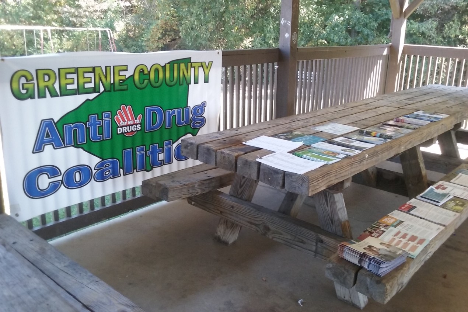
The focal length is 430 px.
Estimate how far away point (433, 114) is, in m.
3.21
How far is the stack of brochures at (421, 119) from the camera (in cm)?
308.0
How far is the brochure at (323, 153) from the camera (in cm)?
220.3
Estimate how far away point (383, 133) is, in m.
2.64
